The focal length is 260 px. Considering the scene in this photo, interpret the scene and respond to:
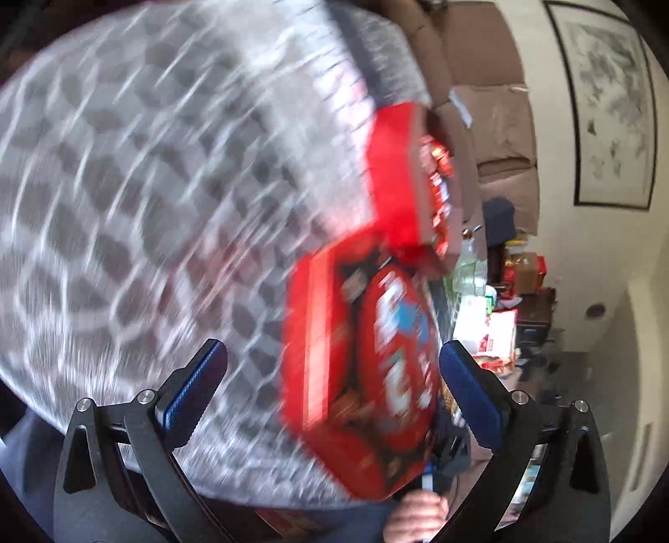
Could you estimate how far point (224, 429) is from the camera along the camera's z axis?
0.14m

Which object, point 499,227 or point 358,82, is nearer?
point 358,82

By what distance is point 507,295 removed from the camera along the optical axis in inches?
86.82

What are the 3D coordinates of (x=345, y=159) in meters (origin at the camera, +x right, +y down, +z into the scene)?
(0.012, -0.110, 0.242)

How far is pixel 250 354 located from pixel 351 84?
0.30m

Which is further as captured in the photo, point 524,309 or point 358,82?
point 524,309

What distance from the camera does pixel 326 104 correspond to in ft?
0.71

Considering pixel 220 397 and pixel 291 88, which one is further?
pixel 291 88

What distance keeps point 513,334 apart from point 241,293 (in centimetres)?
90.3

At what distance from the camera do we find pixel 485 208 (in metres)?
1.52

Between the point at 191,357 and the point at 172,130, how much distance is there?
12.9cm

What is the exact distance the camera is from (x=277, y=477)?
173mm

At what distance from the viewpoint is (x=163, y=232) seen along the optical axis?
11.1 centimetres

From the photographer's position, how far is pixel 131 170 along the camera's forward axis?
9.3 cm

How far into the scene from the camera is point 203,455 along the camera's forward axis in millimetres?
122

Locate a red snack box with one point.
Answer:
(368,376)

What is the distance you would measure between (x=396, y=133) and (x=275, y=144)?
0.16 meters

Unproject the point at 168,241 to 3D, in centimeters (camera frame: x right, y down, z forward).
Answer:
(-8.5, -1.5, 11.4)
